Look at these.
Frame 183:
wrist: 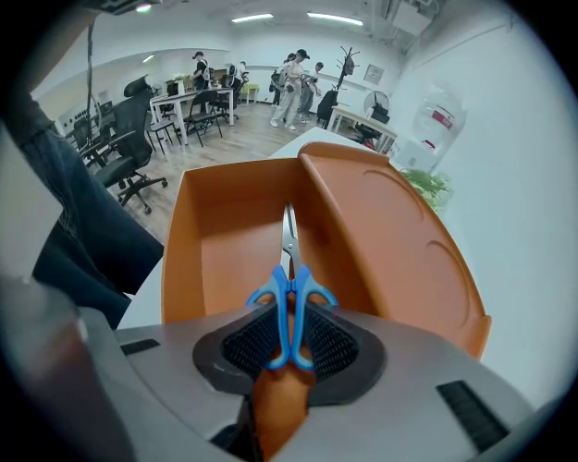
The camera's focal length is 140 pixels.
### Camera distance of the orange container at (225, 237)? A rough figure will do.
From where the picture was taken, the orange container at (225, 237) is about 14 cm away.

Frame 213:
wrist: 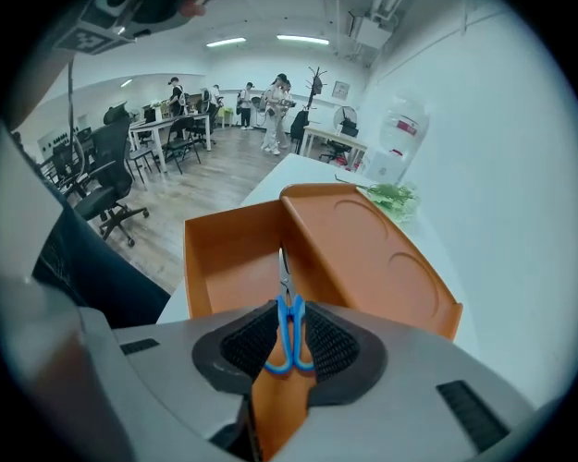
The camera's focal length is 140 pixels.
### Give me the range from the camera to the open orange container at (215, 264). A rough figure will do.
Along the camera's viewing axis, the open orange container at (215, 264) is 16 cm out.

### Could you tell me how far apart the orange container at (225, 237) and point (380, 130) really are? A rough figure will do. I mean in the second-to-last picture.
Straight-line distance, the orange container at (225, 237) to point (380, 130): 216 cm.

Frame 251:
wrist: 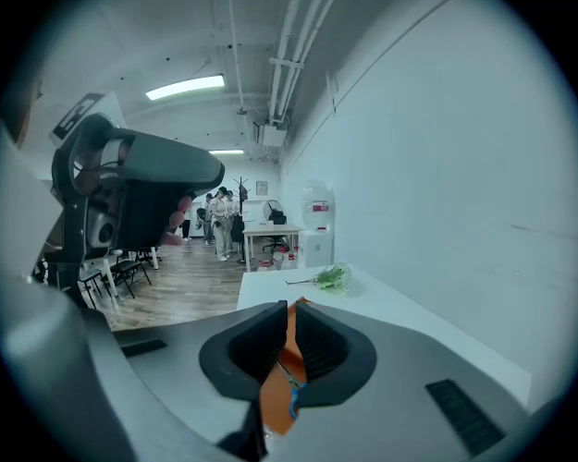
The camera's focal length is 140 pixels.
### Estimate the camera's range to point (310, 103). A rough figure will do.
The range from the camera to point (310, 103) is 178 cm.

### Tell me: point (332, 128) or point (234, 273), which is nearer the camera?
In this photo, of point (332, 128) and point (234, 273), the one closer to the camera is point (332, 128).

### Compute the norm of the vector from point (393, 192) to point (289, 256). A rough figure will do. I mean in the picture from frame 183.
The actual distance between point (393, 192) and point (289, 256) is close to 14 cm.

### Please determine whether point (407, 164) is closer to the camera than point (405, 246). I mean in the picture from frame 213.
no

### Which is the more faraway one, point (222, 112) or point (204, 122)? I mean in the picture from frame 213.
From the camera's viewpoint, the farther of point (222, 112) and point (204, 122) is point (222, 112).

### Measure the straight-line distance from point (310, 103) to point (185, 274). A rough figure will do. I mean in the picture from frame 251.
Straight-line distance, point (310, 103) to point (185, 274): 359 cm.

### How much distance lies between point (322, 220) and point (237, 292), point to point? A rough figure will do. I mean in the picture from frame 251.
Point (322, 220) and point (237, 292) are 148 cm apart.

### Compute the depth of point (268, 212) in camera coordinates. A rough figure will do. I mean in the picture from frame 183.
The estimated depth of point (268, 212) from the camera is 16 cm.

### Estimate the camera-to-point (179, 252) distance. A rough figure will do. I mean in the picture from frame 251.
Point (179, 252) sits 317 cm from the camera.

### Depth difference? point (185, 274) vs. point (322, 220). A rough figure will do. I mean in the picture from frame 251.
The range offset of point (185, 274) beyond point (322, 220) is 70 cm.

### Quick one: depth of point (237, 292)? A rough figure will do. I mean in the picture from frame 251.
Point (237, 292) sits 179 cm from the camera.

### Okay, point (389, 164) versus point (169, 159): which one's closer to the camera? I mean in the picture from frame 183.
Between point (389, 164) and point (169, 159), the one closer to the camera is point (389, 164).

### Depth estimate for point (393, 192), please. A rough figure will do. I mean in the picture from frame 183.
Seen from the camera, point (393, 192) lies at a depth of 13 cm.

